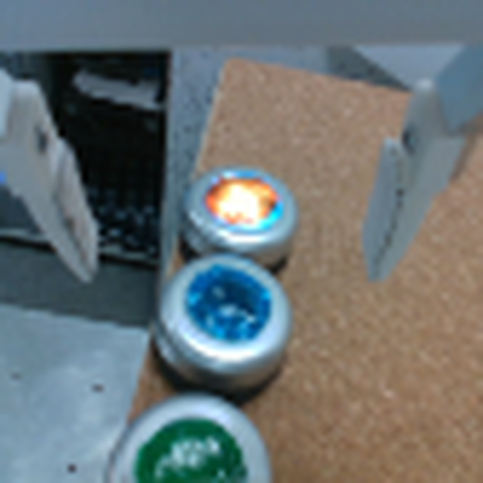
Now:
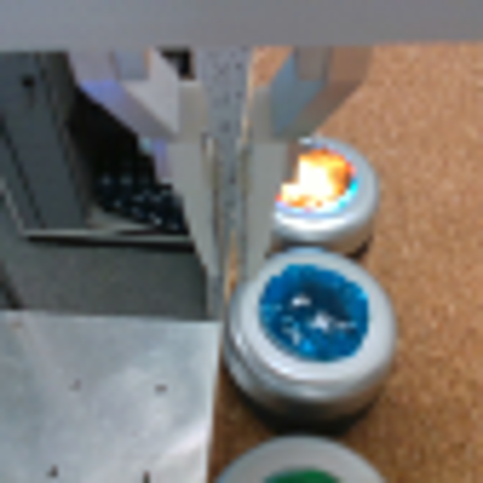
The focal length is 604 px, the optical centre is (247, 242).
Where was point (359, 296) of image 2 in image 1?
[263, 295]
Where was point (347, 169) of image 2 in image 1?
[272, 197]
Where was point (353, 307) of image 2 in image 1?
[258, 304]
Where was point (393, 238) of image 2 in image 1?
[307, 260]
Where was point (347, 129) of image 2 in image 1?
[285, 167]
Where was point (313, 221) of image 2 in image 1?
[239, 234]
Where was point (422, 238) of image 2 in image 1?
[329, 264]
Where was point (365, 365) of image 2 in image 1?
[261, 349]
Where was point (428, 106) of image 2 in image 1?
[354, 158]
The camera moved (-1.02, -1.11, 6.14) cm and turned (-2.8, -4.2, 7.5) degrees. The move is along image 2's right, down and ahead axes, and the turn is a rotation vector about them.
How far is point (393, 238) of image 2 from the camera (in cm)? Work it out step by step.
Same point in image 1: (307, 260)
Lens distortion: small
Corrected for the turn = (307, 260) rotated by (2.8, 4.2, -7.5) degrees = (352, 220)
Shift in x = 352 − 393 = -41 px
Pixels from centre = 352 − 247 = 105 px
Depth = (focal length × move right − pixels from centre × move ahead) ÷ shift = (604 × (-1.02) − 105 × 6.14) ÷ (-41) = (-616.08 − 644.7) ÷ (-41) = -1260.78 ÷ (-41) = 30.8 cm
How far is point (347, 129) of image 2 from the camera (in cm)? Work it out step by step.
Same point in image 1: (285, 167)
Lens distortion: small
Corrected for the turn = (285, 167) rotated by (2.8, 4.2, -7.5) degrees = (318, 129)
Shift in x = 318 − 347 = -29 px
Pixels from centre = 318 − 247 = 71 px
Depth = (focal length × move right − pixels from centre × move ahead) ÷ shift = (604 × (-1.02) − 71 × 6.14) ÷ (-29) = (-616.08 − 435.94) ÷ (-29) = -1052.02 ÷ (-29) = 36.3 cm
